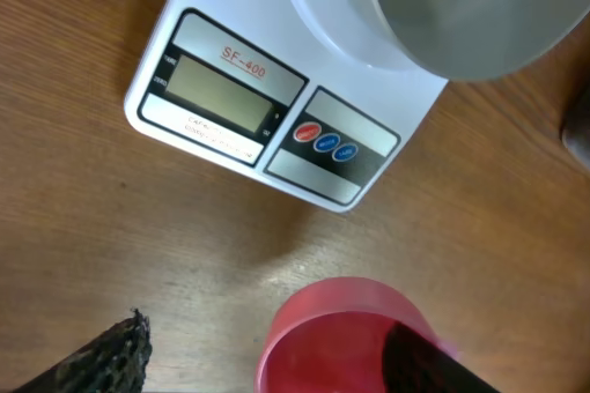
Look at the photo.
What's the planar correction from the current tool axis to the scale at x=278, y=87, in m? Right by 0.003 meters, then up by 0.044 meters
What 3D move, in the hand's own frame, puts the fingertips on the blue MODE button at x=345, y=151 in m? Right by 0.043 meters, then up by 0.005 meters, then forward by 0.142 meters
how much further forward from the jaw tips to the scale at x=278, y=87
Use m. 0.124 meters
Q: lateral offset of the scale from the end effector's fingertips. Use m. Right by 0.003 meters
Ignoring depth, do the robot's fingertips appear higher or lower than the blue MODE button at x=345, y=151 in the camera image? Lower
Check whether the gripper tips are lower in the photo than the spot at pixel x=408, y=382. No
